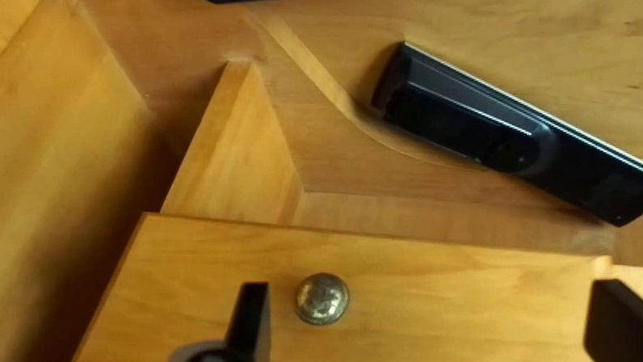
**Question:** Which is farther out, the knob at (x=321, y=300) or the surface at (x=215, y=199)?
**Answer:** The surface at (x=215, y=199).

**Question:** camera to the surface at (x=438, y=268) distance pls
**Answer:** Approx. 0.234 m.

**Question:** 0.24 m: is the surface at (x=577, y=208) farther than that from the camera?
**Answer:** Yep.

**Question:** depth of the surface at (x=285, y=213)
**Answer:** Approx. 0.439 m.

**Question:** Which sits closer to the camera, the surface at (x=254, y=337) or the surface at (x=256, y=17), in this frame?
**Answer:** The surface at (x=254, y=337).

